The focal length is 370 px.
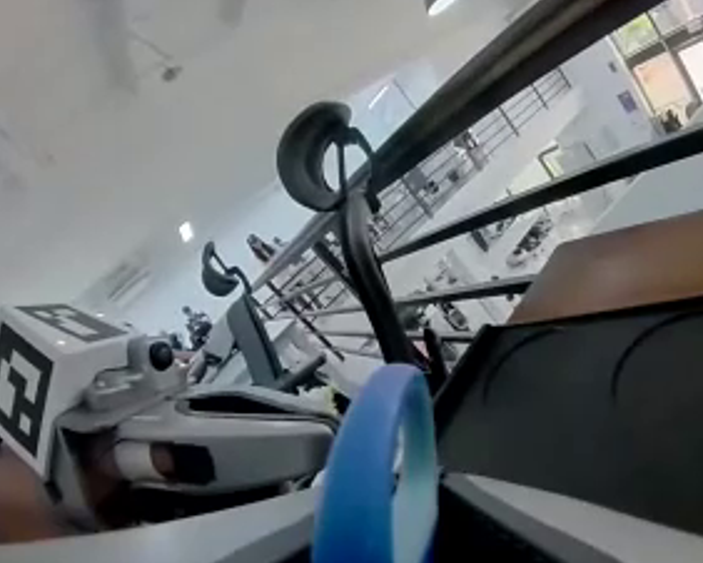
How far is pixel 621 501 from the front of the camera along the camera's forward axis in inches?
4.91

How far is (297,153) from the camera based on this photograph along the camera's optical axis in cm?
56.8

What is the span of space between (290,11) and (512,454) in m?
5.310

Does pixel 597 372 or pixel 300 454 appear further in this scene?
pixel 597 372

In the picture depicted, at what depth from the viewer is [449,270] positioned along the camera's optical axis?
5.122 meters

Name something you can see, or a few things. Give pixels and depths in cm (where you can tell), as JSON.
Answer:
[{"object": "container", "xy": [684, 404], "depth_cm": 13.0}, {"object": "scissors", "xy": [380, 519]}]

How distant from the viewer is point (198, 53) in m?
3.903

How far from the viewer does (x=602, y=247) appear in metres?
0.394

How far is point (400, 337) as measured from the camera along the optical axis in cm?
53.1

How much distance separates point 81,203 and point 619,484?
200.06 inches

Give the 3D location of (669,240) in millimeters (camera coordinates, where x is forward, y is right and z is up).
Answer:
(303, 323, 46)

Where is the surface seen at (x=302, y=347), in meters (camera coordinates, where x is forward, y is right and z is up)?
(1.769, -0.231, -0.307)

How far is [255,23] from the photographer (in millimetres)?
4049

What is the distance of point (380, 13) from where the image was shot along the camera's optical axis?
183.24 inches

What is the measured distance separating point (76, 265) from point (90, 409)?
5046 mm

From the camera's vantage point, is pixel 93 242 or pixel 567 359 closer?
pixel 567 359

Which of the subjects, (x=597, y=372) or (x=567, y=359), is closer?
(x=597, y=372)

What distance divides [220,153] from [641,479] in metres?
5.117
